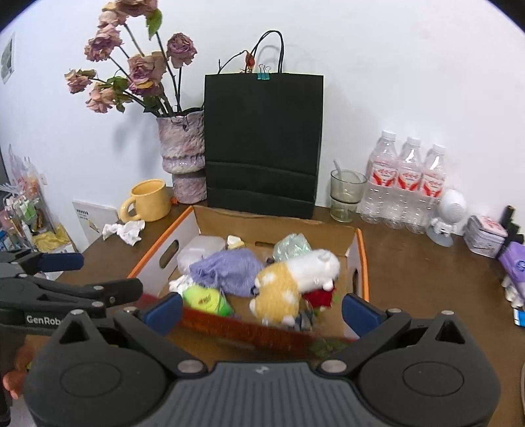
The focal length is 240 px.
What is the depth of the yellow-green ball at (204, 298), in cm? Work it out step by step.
Real size ≈ 7.2 cm
Edges: (182, 293), (231, 305)
Apparent size = √((231 - 182)² + (305 - 293)²) = 50 px
Depth = focal length · real size / apparent size = 240 · 7.2 / 50 = 34.6 cm
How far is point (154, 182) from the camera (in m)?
0.59
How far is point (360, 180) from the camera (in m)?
0.55
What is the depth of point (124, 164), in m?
0.77
